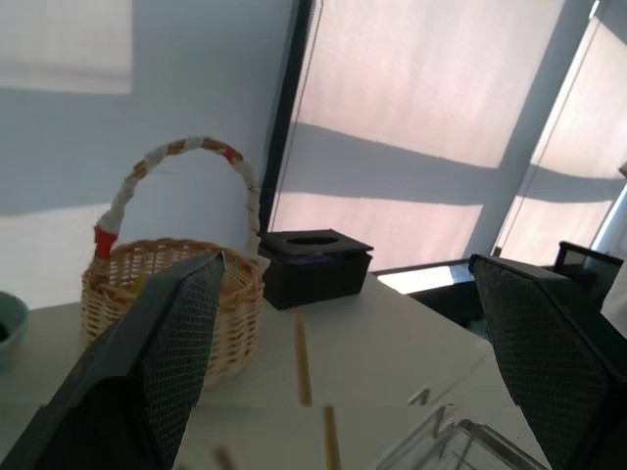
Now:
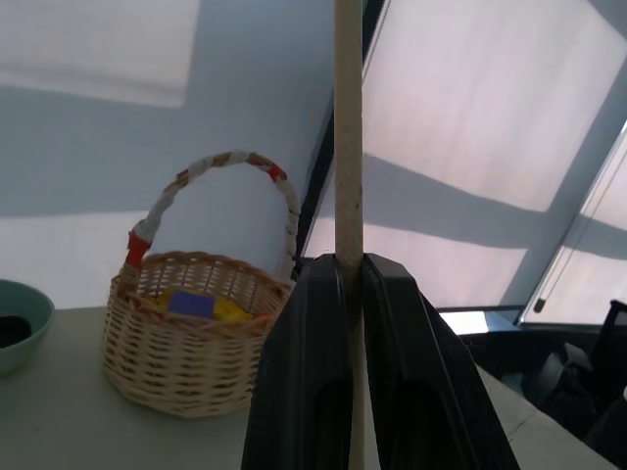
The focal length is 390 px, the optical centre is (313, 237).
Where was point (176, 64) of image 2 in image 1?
[118, 51]
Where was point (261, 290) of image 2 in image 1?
[230, 268]
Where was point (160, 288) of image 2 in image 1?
[131, 277]
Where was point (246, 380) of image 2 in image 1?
[226, 352]
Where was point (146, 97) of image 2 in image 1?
[91, 88]
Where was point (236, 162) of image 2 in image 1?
[191, 148]
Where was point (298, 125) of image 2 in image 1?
[250, 103]
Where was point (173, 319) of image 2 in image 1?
hidden
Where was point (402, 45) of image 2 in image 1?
[345, 14]
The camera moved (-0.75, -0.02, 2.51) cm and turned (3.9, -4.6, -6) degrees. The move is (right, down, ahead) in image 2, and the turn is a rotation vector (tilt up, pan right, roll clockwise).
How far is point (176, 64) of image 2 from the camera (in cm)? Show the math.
Same point in image 1: (118, 51)
Lens distortion: small
Corrected for the turn = (118, 51) rotated by (-3.9, 4.6, 6) degrees = (178, 72)
Parallax in y = 72 − 64 = 8 px, too small to triangulate
Estimated depth ≈ 61.9 cm
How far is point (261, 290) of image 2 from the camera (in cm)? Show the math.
Same point in image 1: (230, 268)
Lens distortion: small
Corrected for the turn = (230, 268) rotated by (-3.9, 4.6, 6) degrees = (258, 287)
Parallax in x = 258 − 261 = -3 px, too small to triangulate
Estimated depth ≈ 50.2 cm
